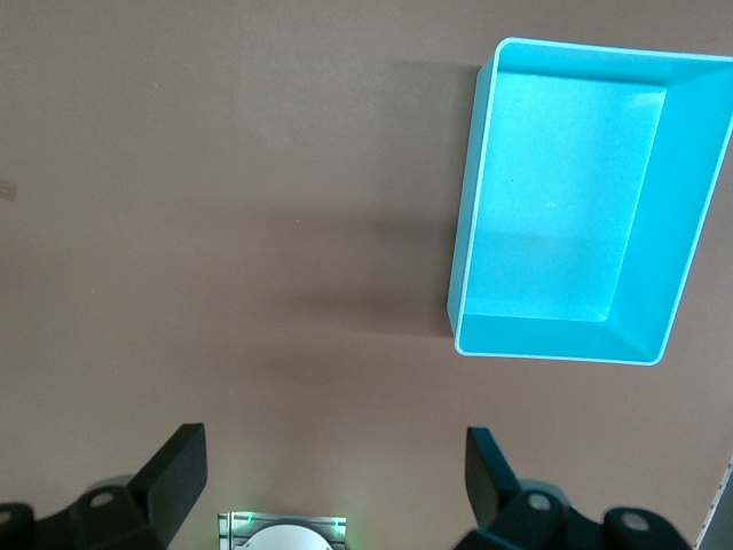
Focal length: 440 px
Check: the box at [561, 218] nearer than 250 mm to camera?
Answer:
Nope
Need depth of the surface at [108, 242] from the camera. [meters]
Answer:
~0.546 m
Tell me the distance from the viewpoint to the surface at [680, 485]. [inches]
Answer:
~26.7 in
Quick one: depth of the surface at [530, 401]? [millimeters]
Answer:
~627 mm
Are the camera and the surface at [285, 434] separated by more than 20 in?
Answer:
Yep
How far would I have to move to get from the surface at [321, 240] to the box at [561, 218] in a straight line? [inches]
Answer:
~11.8 in
